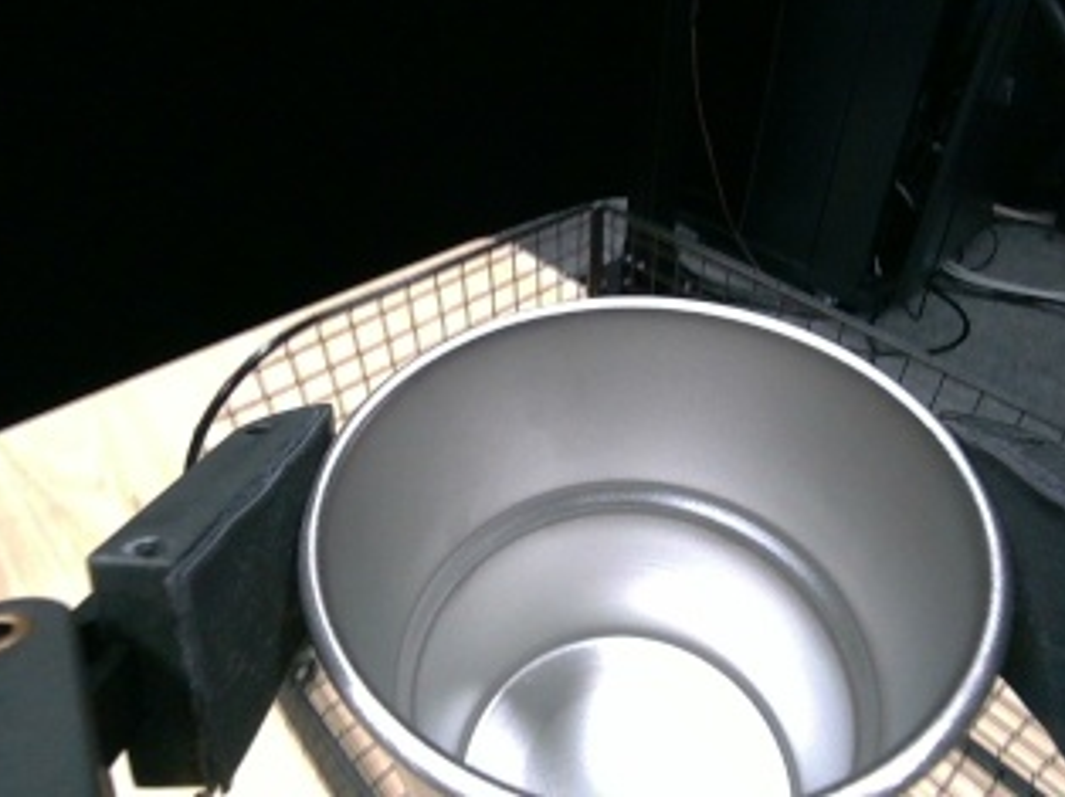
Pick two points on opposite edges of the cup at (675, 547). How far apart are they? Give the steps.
True size ~ 6.8 cm
Edges: (303, 547), (1002, 547)
Apparent size = 1002 - 303 = 699 px
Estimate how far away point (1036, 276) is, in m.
1.762
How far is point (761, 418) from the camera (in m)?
0.103
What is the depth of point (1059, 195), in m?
1.818
